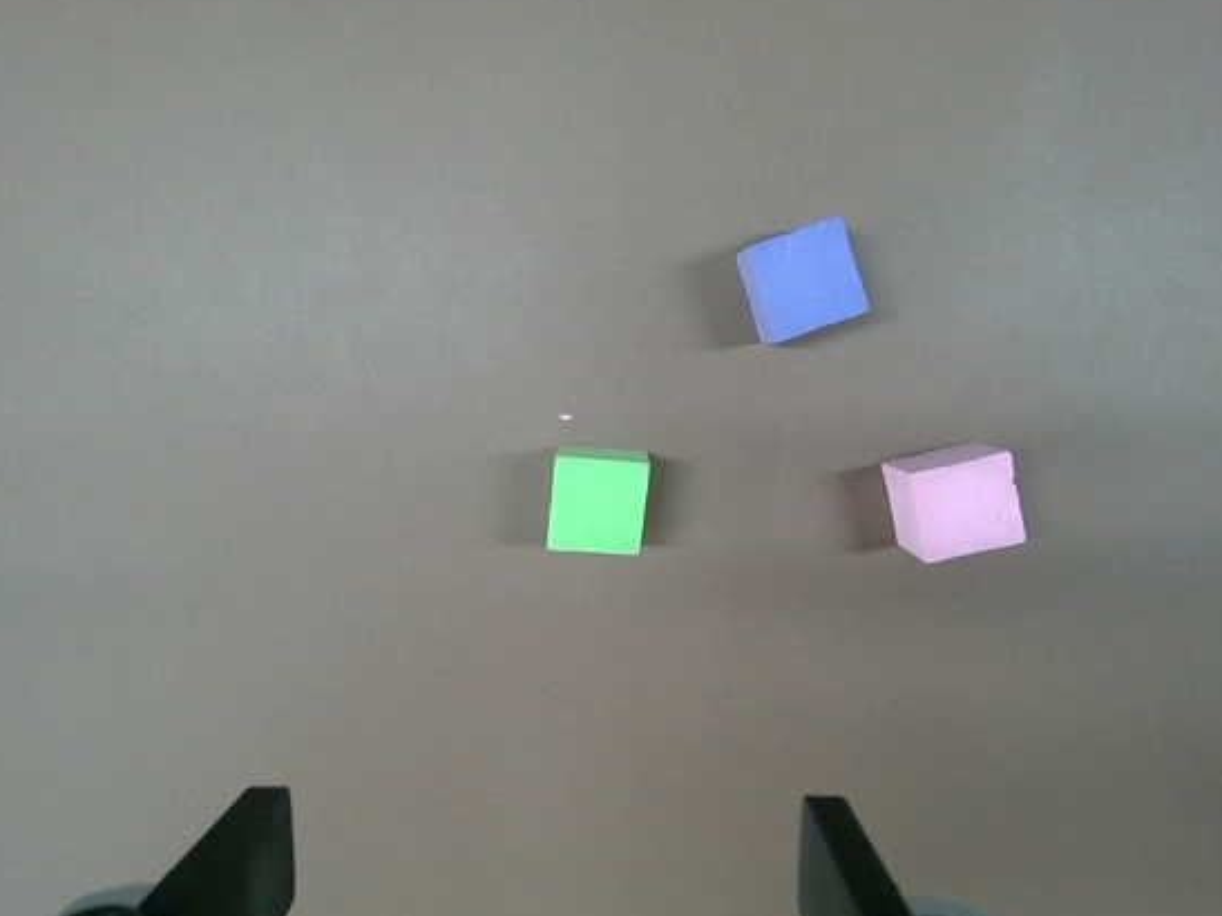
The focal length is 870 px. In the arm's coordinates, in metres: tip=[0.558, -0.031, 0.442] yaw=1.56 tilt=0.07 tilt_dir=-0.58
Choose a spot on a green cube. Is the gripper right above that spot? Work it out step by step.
Green cube: pixel (602, 485)
Going straight down, the gripper lands at: (609, 518)
Error right in the image ≈ -0.004 m
Error up in the image ≈ 0.021 m
Image right, in the arm's axes = (cos(yaw), sin(yaw)) = (cos(1.56), sin(1.56)) = (0.011, 1.000)
Image up, in the arm's axes = (-sin(yaw), cos(yaw)) = (-1.000, 0.011)
Move = error right × image right + error up × image up = -0.004 × (0.011, 1.000) + 0.021 × (-1.000, 0.011) = (-0.021, -0.004) m
Target = tip + move = (0.558, -0.031) + (-0.021, -0.004) = (0.537, -0.035) m
Distance to move = √((-0.021)² + (-0.004)²) = 0.021 m
Lined up (within 0.02 m)? 0.021 ≥ 0.02, so no
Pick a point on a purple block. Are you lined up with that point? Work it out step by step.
Purple block: pixel (800, 273)
Going straight down, the gripper lands at: (609, 518)
Error right in the image ≈ 0.118 m
Error up in the image ≈ 0.147 m
Image right, in the arm's axes = (cos(yaw), sin(yaw)) = (cos(1.56), sin(1.56)) = (0.011, 1.000)
Image up, in the arm's axes = (-sin(yaw), cos(yaw)) = (-1.000, 0.011)
Move = error right × image right + error up × image up = 0.118 × (0.011, 1.000) + 0.147 × (-1.000, 0.011) = (-0.146, 0.120) m
Target = tip + move = (0.558, -0.031) + (-0.146, 0.120) = (0.412, 0.089) m
Distance to move = √((-0.146)² + 0.120²) = 0.189 m
Lined up (within 0.02 m)? 0.189 ≥ 0.02, so no
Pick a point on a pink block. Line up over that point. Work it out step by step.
Pink block: pixel (955, 497)
Going straight down, the gripper lands at: (609, 518)
Error right in the image ≈ 0.214 m
Error up in the image ≈ 0.010 m
Image right, in the arm's axes = (cos(yaw), sin(yaw)) = (cos(1.56), sin(1.56)) = (0.011, 1.000)
Image up, in the arm's axes = (-sin(yaw), cos(yaw)) = (-1.000, 0.011)
Move = error right × image right + error up × image up = 0.214 × (0.011, 1.000) + 0.010 × (-1.000, 0.011) = (-0.008, 0.214) m
Target = tip + move = (0.558, -0.031) + (-0.008, 0.214) = (0.550, 0.183) m
Distance to move = √((-0.008)² + 0.214²) = 0.214 m
Lined up to begin with (within 0.02 m)? 0.214 ≥ 0.02, so no
